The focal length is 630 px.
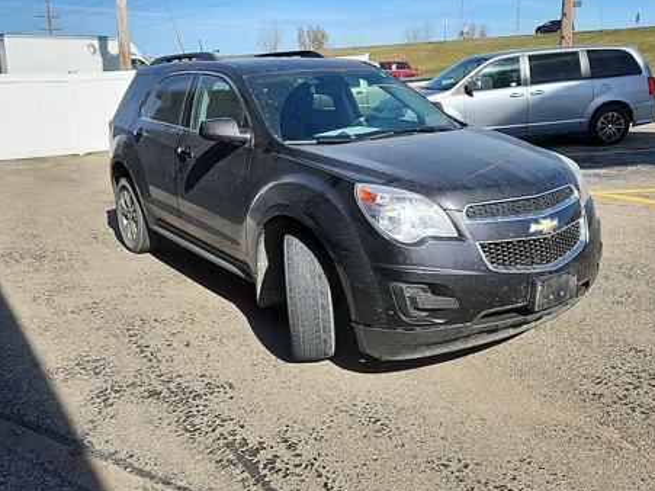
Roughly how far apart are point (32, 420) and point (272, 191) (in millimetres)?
1706

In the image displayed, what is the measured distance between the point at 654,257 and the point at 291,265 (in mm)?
3443

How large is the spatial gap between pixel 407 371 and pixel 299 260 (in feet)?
2.86

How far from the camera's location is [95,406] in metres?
3.28

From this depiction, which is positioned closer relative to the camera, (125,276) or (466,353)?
(466,353)

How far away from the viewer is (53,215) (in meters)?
7.90

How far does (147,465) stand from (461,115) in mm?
9361

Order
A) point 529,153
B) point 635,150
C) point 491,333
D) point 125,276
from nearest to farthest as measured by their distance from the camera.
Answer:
point 491,333
point 529,153
point 125,276
point 635,150

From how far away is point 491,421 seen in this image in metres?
3.04

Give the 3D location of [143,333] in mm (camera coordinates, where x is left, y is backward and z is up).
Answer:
(1221, -4184, -578)

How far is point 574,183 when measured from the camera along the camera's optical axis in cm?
363

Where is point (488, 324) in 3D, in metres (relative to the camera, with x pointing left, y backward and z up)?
(-0.80, -3.14, -0.39)

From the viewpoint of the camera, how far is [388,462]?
277 cm

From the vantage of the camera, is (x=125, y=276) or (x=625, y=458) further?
(x=125, y=276)

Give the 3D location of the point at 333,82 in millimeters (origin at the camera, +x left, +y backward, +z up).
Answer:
(-41, -4455, 1170)

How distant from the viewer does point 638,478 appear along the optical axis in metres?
2.61

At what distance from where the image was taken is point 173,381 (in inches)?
139

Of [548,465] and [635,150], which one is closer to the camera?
[548,465]

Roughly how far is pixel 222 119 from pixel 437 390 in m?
2.06

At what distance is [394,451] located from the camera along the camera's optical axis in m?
2.84

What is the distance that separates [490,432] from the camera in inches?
117

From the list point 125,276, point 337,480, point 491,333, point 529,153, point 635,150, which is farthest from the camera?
point 635,150

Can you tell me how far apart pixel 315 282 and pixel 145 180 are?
2555mm
